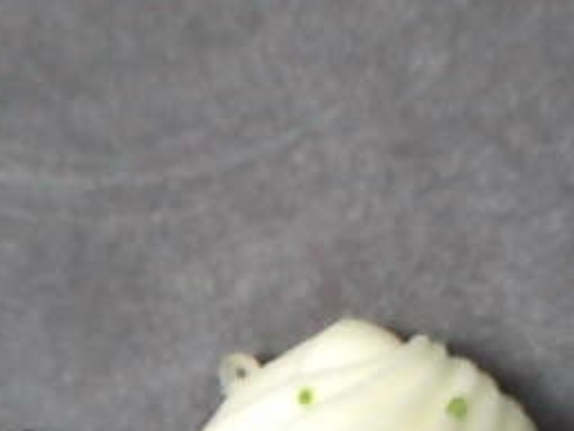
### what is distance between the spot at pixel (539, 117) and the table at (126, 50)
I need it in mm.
approximately 72 millimeters

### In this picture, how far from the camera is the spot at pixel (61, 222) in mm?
approximately 168 millimeters

